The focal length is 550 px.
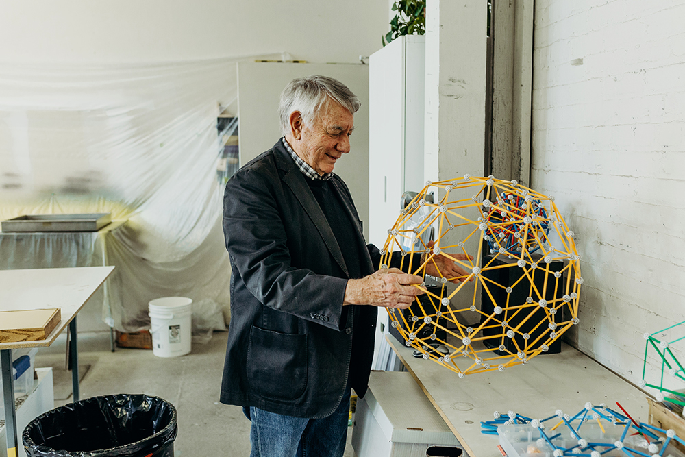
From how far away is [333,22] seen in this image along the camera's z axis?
4.61m

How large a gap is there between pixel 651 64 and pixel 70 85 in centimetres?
420

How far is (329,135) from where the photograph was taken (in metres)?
1.59

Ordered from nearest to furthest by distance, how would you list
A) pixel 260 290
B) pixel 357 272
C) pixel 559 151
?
pixel 260 290
pixel 357 272
pixel 559 151

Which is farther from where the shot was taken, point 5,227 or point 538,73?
point 5,227

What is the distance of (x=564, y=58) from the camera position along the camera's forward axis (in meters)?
1.99

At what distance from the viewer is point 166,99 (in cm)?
445

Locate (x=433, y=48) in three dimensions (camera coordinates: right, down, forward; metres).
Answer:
(0.36, -0.71, 2.17)

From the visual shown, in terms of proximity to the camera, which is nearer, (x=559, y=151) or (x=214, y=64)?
(x=559, y=151)

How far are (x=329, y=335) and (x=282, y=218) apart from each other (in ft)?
1.20

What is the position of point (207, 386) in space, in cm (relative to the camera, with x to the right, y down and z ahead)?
(-88, 102, 355)

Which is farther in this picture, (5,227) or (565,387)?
(5,227)

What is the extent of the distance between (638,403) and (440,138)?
3.73ft

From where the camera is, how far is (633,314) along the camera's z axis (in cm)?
167

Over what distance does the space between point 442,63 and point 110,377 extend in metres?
2.99

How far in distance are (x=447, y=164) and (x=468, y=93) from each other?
29 centimetres

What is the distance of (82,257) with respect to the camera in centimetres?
411

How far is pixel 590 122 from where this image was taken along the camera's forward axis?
72.1 inches

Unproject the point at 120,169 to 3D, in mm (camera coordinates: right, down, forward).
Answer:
(-1800, -478, 4453)

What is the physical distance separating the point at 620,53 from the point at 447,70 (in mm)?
642

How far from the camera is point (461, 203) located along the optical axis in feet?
7.00

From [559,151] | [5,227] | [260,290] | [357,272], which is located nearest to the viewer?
[260,290]

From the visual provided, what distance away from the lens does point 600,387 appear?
164cm
